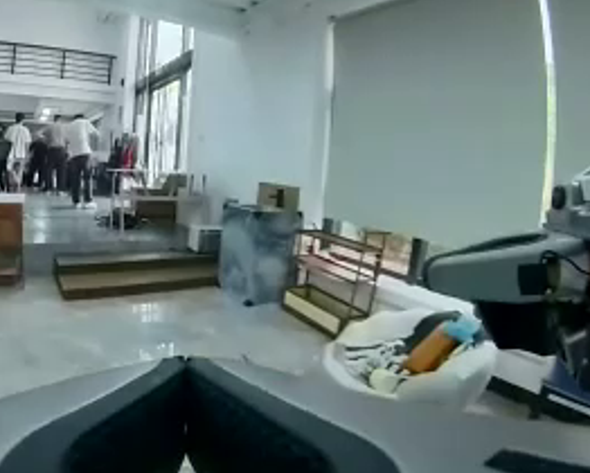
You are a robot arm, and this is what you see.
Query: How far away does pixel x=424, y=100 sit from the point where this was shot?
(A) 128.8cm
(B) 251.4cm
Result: B
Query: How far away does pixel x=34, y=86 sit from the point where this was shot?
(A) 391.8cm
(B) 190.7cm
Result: A
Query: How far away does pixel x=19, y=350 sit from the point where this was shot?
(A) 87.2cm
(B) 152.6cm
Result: B
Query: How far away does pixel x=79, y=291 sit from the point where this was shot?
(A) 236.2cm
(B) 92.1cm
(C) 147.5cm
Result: A
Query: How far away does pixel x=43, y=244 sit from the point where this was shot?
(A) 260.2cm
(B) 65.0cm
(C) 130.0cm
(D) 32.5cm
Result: A
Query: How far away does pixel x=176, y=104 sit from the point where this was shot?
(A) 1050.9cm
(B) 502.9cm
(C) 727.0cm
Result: B
